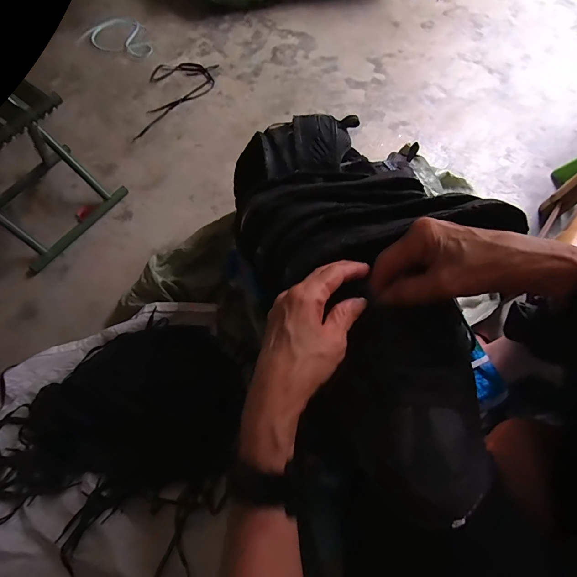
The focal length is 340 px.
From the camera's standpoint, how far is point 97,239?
89.0cm

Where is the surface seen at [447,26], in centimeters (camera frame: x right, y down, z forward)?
(56.3, -92.9, 121.1)

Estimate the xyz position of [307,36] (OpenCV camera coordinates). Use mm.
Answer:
(68, -884, 1197)

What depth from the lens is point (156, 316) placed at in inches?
27.35

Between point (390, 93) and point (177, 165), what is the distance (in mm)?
696

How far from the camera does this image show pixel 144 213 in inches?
36.10

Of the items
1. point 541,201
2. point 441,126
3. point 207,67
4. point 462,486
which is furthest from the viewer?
point 207,67

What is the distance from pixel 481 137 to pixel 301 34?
719mm

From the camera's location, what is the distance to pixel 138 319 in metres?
0.699

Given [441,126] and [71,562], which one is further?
[441,126]

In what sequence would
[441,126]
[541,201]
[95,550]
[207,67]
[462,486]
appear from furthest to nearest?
1. [207,67]
2. [441,126]
3. [541,201]
4. [95,550]
5. [462,486]

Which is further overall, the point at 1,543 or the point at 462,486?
the point at 1,543

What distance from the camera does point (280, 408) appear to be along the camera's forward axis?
22.0cm

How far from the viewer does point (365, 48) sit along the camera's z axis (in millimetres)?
1158

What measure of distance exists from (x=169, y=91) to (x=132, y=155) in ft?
0.828

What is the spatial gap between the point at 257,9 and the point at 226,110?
1.599 ft

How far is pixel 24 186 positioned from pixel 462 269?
3.632 ft

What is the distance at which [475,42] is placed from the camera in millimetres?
1172

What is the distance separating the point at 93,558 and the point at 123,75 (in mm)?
1262

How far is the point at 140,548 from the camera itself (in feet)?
1.824

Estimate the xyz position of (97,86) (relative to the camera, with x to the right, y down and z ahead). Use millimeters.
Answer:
(-595, -630, 1065)

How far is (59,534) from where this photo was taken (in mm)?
587

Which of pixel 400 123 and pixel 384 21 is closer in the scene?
pixel 400 123
